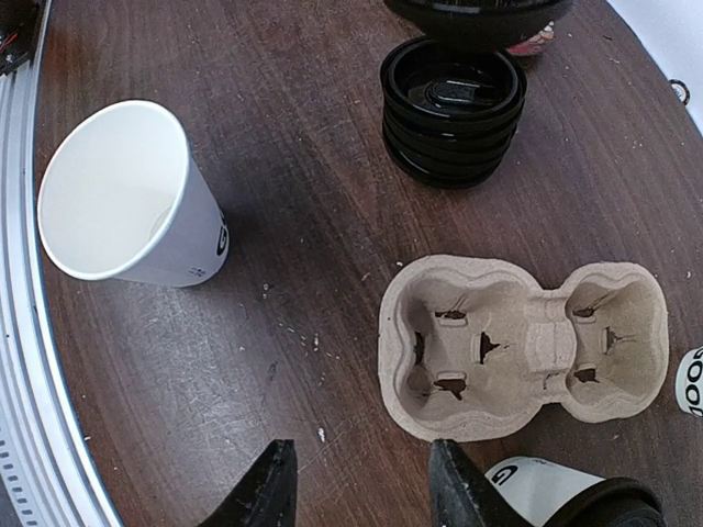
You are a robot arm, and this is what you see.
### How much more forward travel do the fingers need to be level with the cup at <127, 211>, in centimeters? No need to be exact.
13

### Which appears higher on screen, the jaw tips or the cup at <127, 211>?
The cup at <127, 211>

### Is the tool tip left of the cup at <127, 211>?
No

